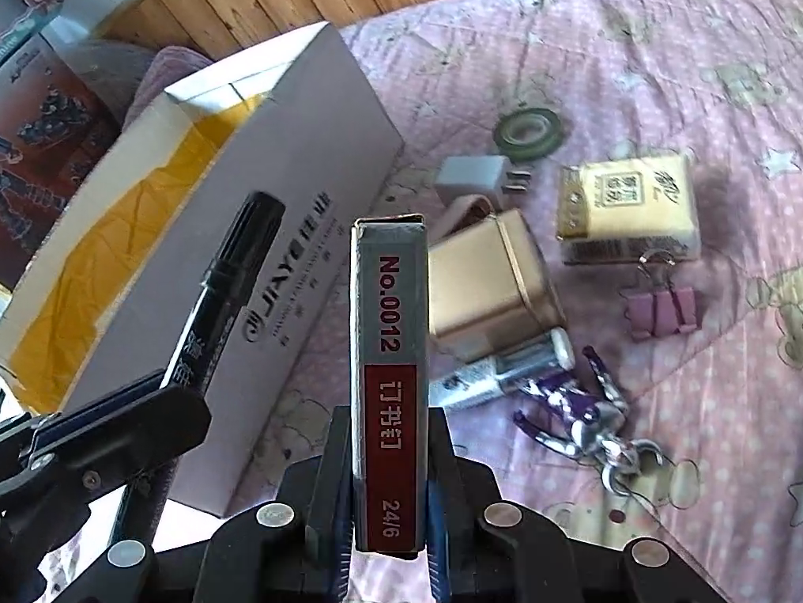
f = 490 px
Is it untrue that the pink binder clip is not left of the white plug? no
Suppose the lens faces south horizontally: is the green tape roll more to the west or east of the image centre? west
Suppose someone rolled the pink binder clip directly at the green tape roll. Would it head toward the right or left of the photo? left
